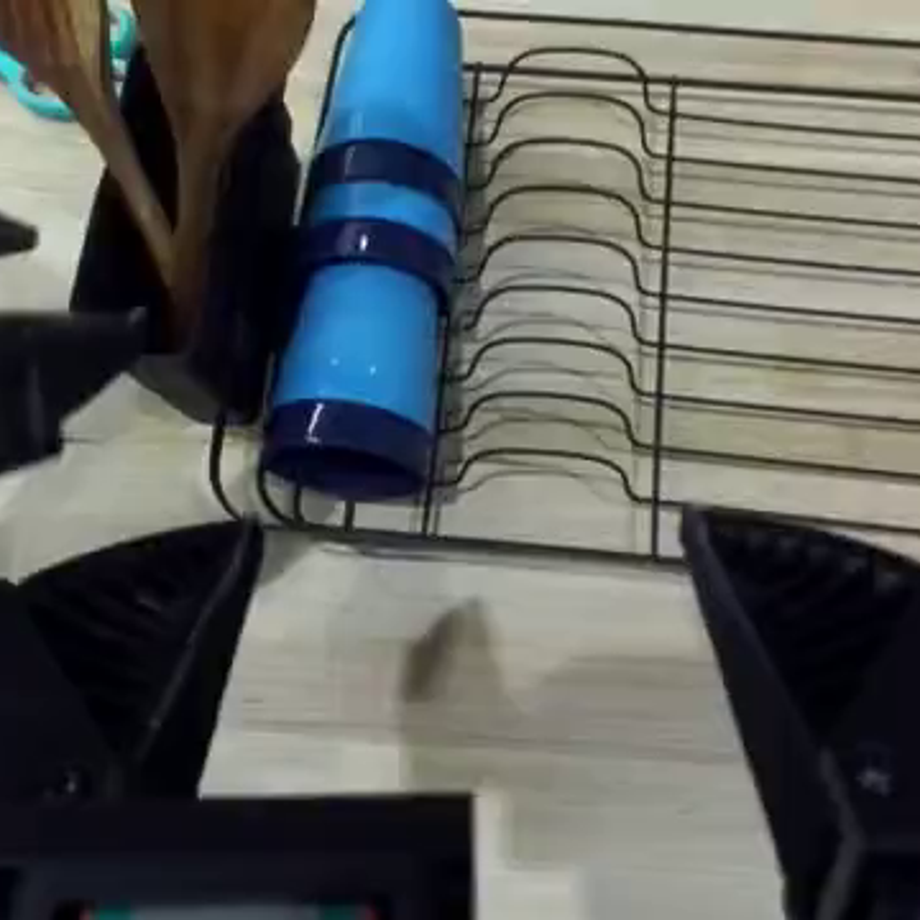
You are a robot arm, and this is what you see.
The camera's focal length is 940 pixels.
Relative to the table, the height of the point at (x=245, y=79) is 8 inches.
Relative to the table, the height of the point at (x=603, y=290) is 0 inches.
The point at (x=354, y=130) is 4 inches above the table.
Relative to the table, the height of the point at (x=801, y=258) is 0 inches.
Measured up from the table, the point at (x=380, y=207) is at 4 inches.
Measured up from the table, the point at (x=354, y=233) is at 4 inches.
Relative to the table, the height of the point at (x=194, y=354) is 4 inches.
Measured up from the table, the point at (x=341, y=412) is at 4 inches.
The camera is 18 inches above the table.
